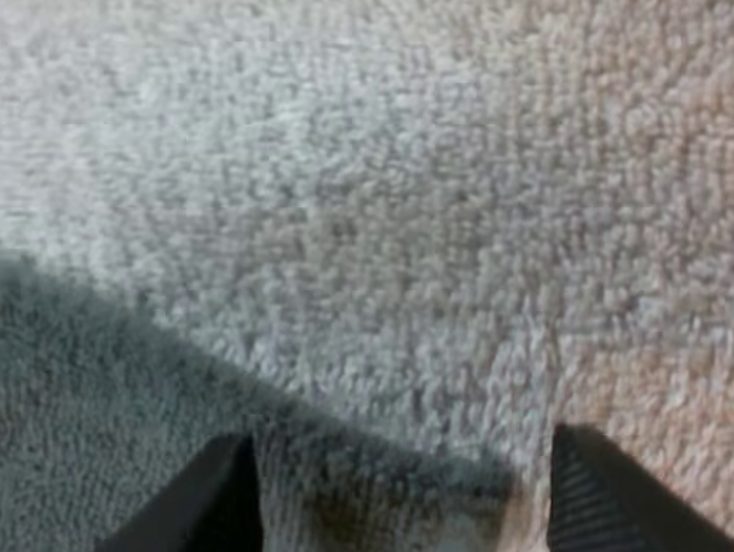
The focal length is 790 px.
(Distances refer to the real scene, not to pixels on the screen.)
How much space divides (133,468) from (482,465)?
62 millimetres

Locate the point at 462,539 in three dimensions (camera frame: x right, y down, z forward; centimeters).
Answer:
(1.6, 4.5, 13.5)

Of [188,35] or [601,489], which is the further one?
[188,35]

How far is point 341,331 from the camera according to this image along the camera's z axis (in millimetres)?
141

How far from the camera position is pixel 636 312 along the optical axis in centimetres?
12.4

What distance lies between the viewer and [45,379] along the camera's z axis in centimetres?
14.5

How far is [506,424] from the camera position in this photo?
135 mm

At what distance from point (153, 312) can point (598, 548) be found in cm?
8.6

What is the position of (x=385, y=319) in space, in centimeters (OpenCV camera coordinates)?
(0.3, 0.8, 13.8)

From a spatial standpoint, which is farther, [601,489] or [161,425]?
[161,425]

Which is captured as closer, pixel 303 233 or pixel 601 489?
pixel 601 489

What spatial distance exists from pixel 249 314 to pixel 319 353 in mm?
15

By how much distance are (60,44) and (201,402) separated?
68 millimetres

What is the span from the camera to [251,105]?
0.133 m

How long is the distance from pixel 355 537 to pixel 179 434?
3.7 centimetres

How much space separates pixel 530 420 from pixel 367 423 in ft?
0.091

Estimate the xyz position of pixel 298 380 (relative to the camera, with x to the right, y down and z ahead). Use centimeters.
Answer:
(-1.2, 1.9, 14.0)

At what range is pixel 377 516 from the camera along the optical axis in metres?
0.135

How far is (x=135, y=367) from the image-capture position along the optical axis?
145 millimetres

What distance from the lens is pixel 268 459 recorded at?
0.139 metres

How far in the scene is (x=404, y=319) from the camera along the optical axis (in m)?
0.137
